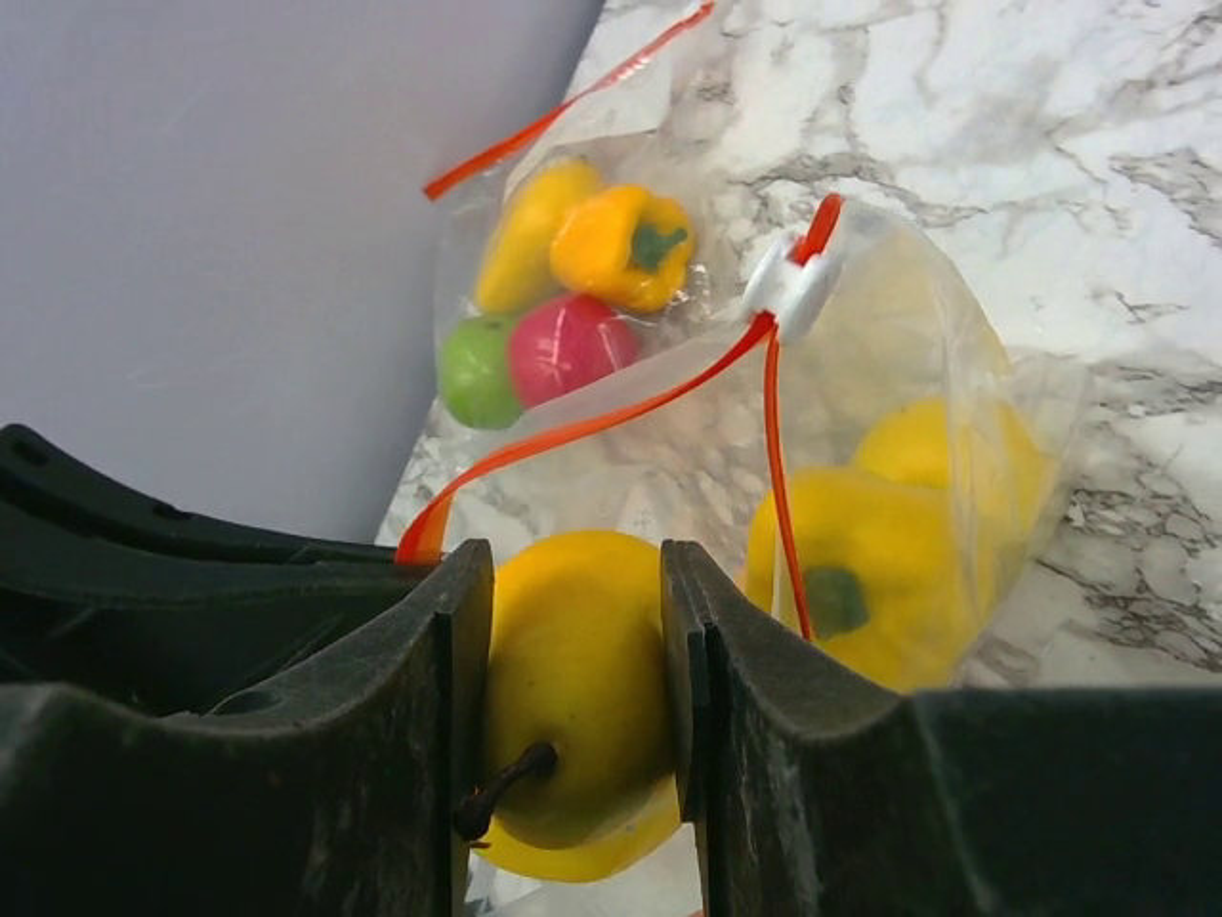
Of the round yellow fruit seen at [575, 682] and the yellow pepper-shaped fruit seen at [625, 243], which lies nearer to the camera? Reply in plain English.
That's the round yellow fruit.

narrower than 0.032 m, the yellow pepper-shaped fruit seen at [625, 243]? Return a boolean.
false

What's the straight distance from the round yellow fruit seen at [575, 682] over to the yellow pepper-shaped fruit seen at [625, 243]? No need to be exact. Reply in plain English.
It comes to 0.35 m.

